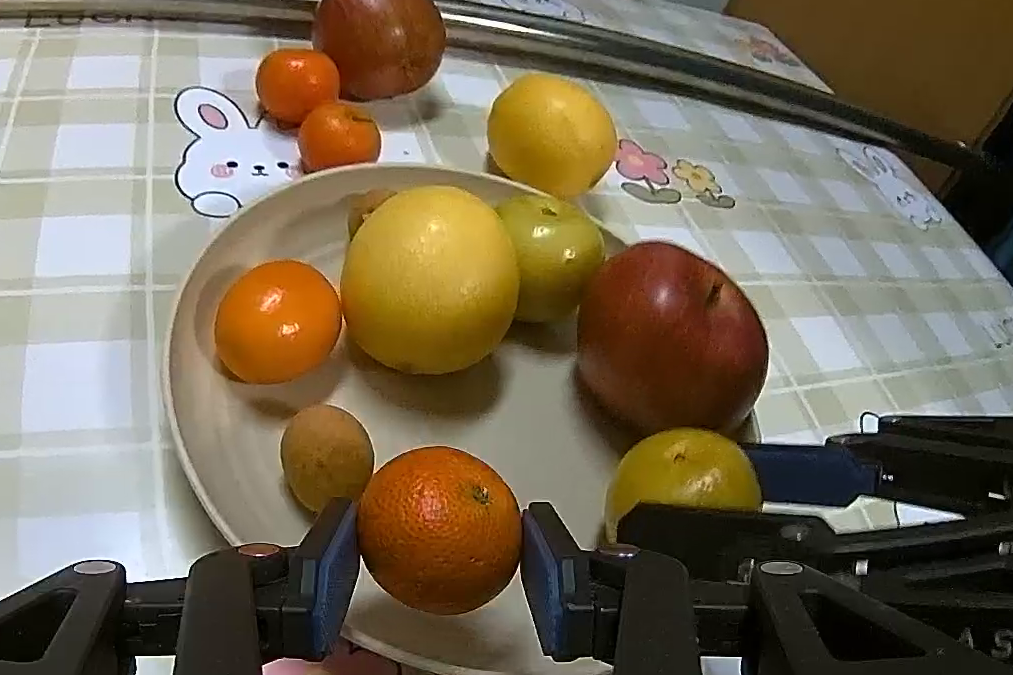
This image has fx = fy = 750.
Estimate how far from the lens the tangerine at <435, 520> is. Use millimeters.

Roughly 137 mm.

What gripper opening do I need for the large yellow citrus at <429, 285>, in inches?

Close to 2.2 in.

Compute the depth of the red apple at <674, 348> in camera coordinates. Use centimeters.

The depth is 21.7 cm.

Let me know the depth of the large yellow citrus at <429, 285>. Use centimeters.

21.2 cm.

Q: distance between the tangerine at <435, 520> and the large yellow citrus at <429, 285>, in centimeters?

They're about 9.0 cm apart.

